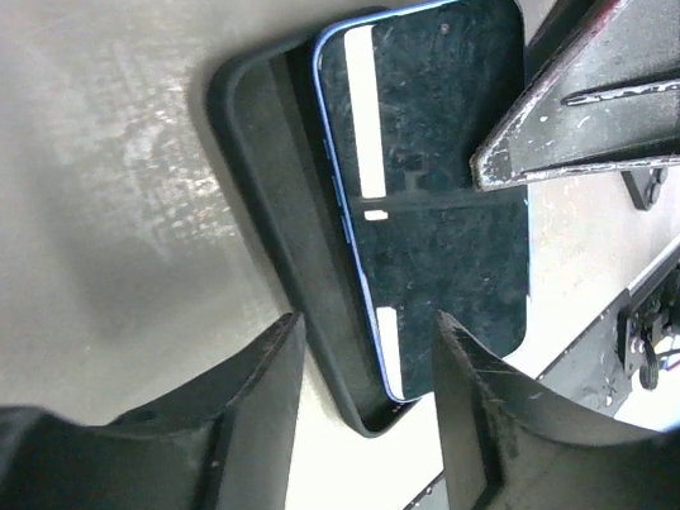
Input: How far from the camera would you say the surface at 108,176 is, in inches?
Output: 5.0 inches.
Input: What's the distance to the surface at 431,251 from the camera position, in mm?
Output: 181 millimeters.
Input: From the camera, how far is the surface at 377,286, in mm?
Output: 179 millimeters.
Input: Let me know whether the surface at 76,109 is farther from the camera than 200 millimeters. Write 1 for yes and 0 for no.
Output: 0
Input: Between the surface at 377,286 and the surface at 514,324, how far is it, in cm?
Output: 7.1 centimeters.
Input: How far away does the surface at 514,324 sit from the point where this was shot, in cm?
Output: 21.0 centimeters.
